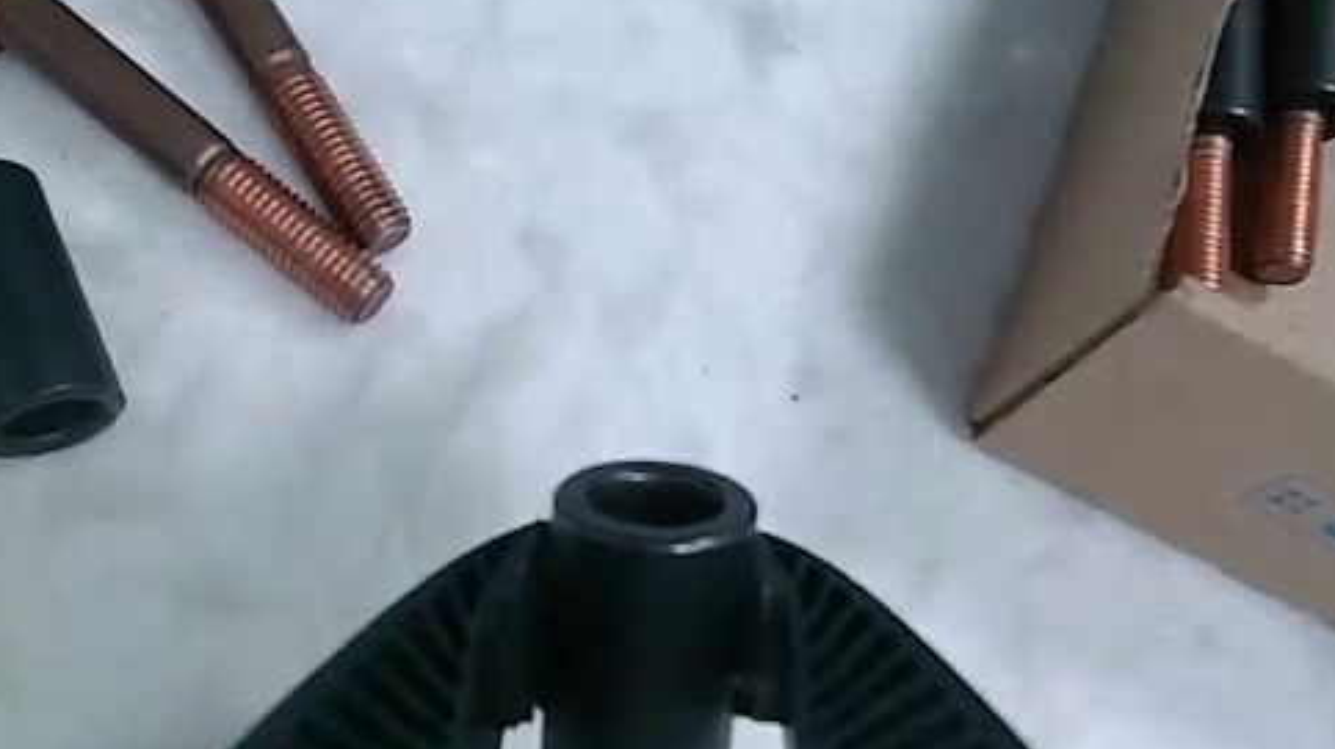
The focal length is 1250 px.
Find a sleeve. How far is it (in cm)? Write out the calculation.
Position in the image: (642, 678)
Edges: (537, 667), (761, 667)
Span in pixels = 761 - 537 = 224 px
Physical span ≈ 2.1 cm
Depth = focal length × physical span / span in pixels = 1250 × 2.1 / 224 = 11.7 cm
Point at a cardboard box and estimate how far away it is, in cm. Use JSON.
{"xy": [1245, 429], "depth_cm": 14.3}
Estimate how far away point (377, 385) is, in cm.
16.7
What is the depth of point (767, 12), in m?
0.205
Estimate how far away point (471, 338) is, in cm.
17.1
